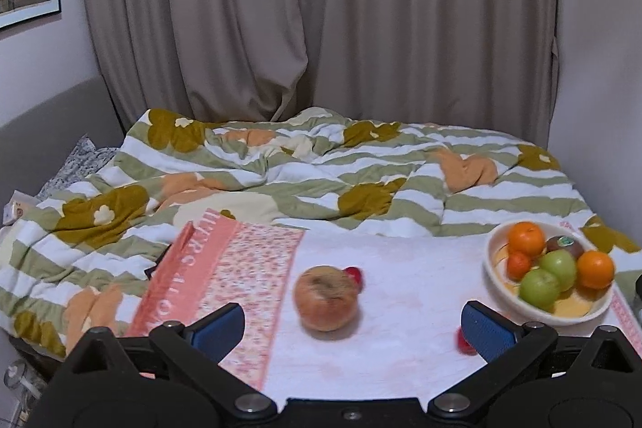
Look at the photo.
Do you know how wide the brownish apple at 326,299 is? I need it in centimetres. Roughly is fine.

About 7 centimetres, judging by the image.

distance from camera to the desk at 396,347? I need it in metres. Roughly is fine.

The desk at 396,347 sits about 0.35 metres away.

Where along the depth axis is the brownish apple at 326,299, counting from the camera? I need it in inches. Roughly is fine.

That's 13 inches.

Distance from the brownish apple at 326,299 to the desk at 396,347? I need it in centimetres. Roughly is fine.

It comes to 9 centimetres.

